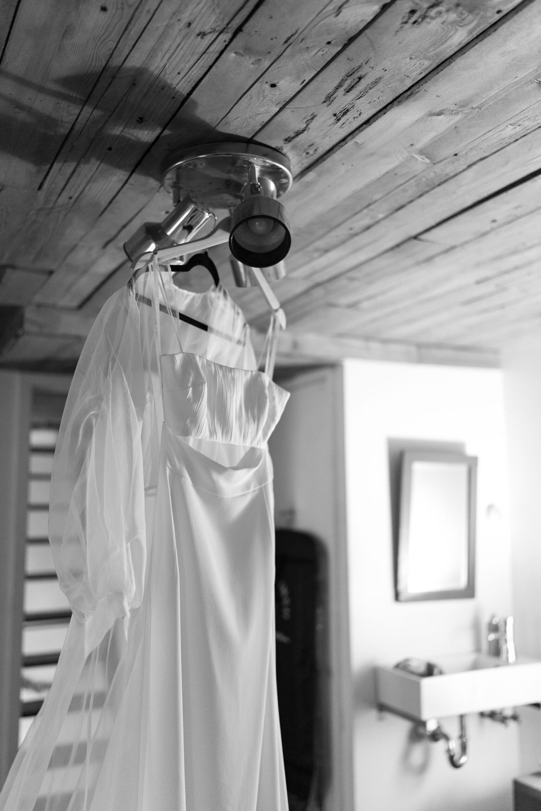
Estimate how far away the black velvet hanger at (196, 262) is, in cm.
158.4
